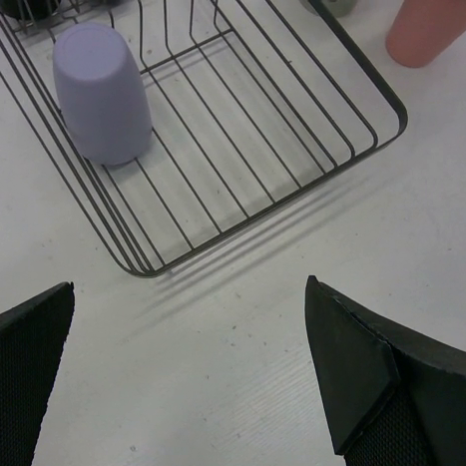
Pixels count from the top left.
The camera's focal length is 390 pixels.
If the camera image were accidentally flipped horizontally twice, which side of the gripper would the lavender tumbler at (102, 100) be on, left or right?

left

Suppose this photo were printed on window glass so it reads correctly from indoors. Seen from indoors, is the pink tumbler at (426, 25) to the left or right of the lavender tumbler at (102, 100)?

right

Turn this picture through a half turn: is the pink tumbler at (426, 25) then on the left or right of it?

left

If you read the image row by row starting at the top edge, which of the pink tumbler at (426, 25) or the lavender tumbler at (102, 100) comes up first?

the pink tumbler

